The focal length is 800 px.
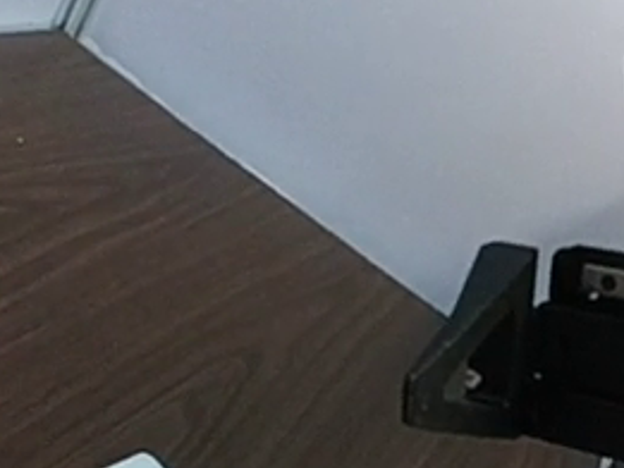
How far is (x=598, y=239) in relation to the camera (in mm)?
724

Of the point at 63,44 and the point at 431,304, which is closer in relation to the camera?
the point at 431,304

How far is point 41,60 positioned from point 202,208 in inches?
9.60

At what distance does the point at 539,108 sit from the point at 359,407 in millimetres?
344

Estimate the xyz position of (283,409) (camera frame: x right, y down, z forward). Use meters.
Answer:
(-0.020, 0.112, 0.508)

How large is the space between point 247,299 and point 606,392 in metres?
0.375

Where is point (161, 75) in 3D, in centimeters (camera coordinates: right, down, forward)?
(-17.0, -17.5, 88.0)

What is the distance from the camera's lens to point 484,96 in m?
0.744

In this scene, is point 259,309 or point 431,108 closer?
point 259,309

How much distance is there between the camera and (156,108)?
0.804 m

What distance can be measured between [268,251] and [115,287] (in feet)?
0.583

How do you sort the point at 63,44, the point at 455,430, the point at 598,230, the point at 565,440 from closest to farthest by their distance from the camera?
1. the point at 455,430
2. the point at 565,440
3. the point at 598,230
4. the point at 63,44

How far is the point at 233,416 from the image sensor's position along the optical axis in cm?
48.1

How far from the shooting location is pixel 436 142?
2.527 feet

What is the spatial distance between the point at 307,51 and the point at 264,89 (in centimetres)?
6.2

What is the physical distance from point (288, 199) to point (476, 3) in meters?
0.260

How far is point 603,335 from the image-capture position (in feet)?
0.829

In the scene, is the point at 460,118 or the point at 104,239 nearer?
the point at 104,239

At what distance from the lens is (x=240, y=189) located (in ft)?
2.445

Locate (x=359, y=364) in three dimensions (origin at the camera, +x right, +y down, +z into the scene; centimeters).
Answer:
(3.5, 9.8, 60.3)

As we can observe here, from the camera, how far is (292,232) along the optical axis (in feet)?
2.391

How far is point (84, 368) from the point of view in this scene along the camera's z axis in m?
0.450

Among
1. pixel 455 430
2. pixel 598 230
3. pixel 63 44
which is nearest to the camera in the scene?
pixel 455 430
